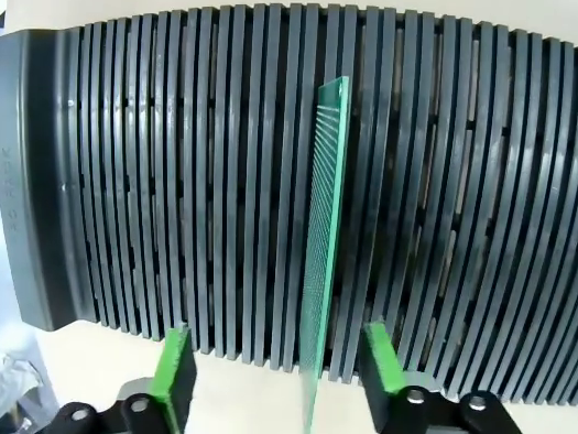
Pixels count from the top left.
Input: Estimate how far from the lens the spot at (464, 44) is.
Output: About 14.1 cm.
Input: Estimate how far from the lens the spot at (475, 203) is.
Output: About 15.7 cm.
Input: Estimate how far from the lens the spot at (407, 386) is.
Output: About 11.1 cm.
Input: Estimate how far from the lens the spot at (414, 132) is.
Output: About 15.8 cm.
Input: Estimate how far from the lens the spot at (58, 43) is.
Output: About 17.9 cm.
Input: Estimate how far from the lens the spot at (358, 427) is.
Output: About 21.8 cm.
